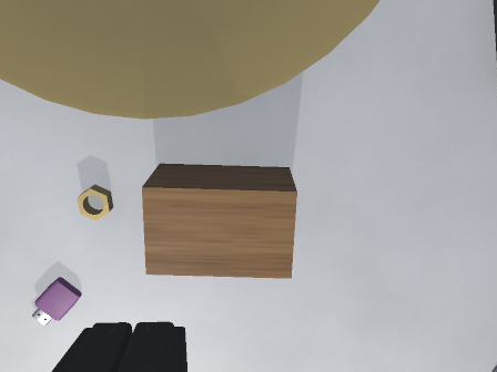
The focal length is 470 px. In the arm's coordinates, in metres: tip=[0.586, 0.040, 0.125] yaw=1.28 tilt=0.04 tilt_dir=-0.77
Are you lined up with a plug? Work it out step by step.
Plug: pixel (56, 301)
Going straight down, the gripper lands at: (182, 237)
Offset right in the picture ≈ -0.066 m
Offset up in the picture ≈ -0.045 m
Picture right, in the arm's axes = (cos(yaw), sin(yaw)) = (cos(1.28), sin(1.28)) = (0.287, 0.958)
Picture up, in the arm's axes = (-sin(yaw), cos(yaw)) = (-0.958, 0.287)
Move = offset right * picture right + offset up * picture up = -0.066 * (0.287, 0.958) + (-0.045) * (-0.958, 0.287) = (0.024, -0.076) m
New position = tip + move = (0.586, 0.040) + (0.024, -0.076) = (0.610, -0.036) m
Length of the move = sqrt(0.024^2 + (-0.076)^2) = 0.080 m
Lined up (within 0.02 m)? 0.080 >= 0.02, so no
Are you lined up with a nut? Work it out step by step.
Nut: pixel (91, 210)
Going straight down, the gripper lands at: (182, 237)
Offset right in the picture ≈ -0.044 m
Offset up in the picture ≈ -0.001 m
Picture right, in the arm's axes = (cos(yaw), sin(yaw)) = (cos(1.28), sin(1.28)) = (0.287, 0.958)
Picture up, in the arm's axes = (-sin(yaw), cos(yaw)) = (-0.958, 0.287)
Move = offset right * picture right + offset up * picture up = -0.044 * (0.287, 0.958) + (-0.001) * (-0.958, 0.287) = (-0.012, -0.042) m
New position = tip + move = (0.586, 0.040) + (-0.012, -0.042) = (0.574, -0.002) m
Length of the move = sqrt((-0.012)^2 + (-0.042)^2) = 0.044 m
Lined up (within 0.02 m)? 0.044 >= 0.02, so no
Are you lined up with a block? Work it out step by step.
Block: pixel (220, 220)
Going straight down, the gripper lands at: (182, 237)
Offset right in the picture ≈ 0.015 m
Offset up in the picture ≈ 0.007 m
Picture right, in the arm's axes = (cos(yaw), sin(yaw)) = (cos(1.28), sin(1.28)) = (0.287, 0.958)
Picture up, in the arm's axes = (-sin(yaw), cos(yaw)) = (-0.958, 0.287)
Move = offset right * picture right + offset up * picture up = 0.015 * (0.287, 0.958) + 0.007 * (-0.958, 0.287) = (-0.002, 0.016) m
New position = tip + move = (0.586, 0.040) + (-0.002, 0.016) = (0.584, 0.056) m
Length of the move = sqrt((-0.002)^2 + 0.016^2) = 0.016 m
Lined up (within 0.02 m)? 0.016 < 0.02, so yes
